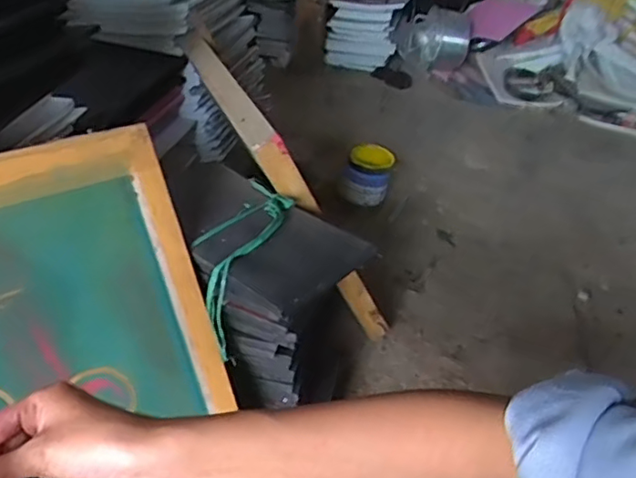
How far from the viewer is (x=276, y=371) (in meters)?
0.731

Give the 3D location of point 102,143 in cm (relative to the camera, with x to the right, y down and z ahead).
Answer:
(-21.7, -9.6, 58.8)

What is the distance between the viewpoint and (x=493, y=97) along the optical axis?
2.166 m

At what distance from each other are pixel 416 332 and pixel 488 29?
2018 millimetres

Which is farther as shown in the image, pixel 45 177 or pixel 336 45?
pixel 336 45

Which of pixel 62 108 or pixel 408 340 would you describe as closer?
pixel 62 108

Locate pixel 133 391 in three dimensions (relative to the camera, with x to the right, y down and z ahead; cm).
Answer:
(-19.2, 15.9, 60.8)

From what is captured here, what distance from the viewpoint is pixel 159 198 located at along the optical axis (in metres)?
0.627

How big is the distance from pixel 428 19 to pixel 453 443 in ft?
7.176

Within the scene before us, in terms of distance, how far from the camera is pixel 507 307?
1172 mm

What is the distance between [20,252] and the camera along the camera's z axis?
550mm

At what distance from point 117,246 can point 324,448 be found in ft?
1.188

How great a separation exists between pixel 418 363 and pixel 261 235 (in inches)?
18.99

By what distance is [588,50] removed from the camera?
7.686ft

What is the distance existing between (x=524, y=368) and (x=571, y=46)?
1759 mm

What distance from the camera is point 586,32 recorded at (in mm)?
2344

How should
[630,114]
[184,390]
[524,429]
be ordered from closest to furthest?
1. [524,429]
2. [184,390]
3. [630,114]

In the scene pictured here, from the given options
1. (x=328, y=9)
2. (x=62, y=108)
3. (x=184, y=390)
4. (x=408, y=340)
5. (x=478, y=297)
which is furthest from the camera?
(x=328, y=9)

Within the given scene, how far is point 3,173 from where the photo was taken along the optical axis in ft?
1.757

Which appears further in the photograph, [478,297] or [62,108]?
[478,297]

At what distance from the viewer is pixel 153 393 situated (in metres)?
0.618

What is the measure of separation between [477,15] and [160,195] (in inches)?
88.57

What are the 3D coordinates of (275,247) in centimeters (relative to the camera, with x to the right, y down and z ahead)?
(-4.9, 1.0, 67.3)
